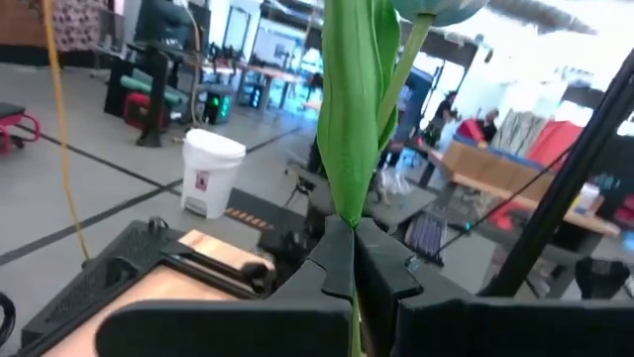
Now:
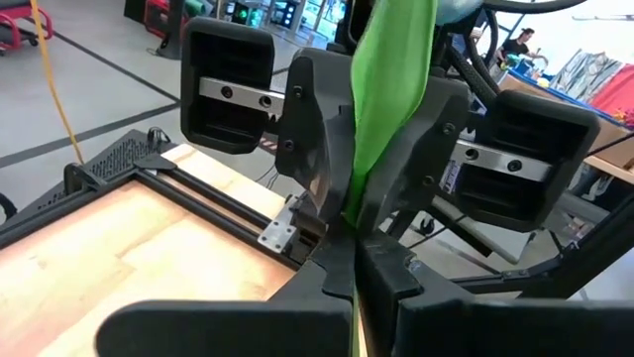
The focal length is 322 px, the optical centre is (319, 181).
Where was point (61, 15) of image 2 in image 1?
[43, 116]
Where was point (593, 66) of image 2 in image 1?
[525, 123]
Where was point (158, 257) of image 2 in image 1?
hidden
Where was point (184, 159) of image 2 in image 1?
[198, 243]
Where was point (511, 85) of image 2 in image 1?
[457, 147]
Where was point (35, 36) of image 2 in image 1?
[22, 139]
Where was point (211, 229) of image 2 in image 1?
[229, 299]
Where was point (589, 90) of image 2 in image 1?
[526, 143]
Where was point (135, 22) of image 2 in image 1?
[114, 117]
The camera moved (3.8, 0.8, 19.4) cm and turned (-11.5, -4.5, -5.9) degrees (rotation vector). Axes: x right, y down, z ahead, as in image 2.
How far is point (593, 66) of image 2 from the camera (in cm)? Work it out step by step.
In image 1: (525, 123)
Lens distortion: small
Without the rotation = (525, 123) rotated by (11.5, 4.5, 5.9) degrees = (584, 73)
Disparity in x = 584 - 593 = -9 px, too small to triangulate
Depth ≈ 368.1 cm
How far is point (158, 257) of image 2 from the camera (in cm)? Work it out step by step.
In image 1: hidden, so can't triangulate
Depth ≈ 52.6 cm
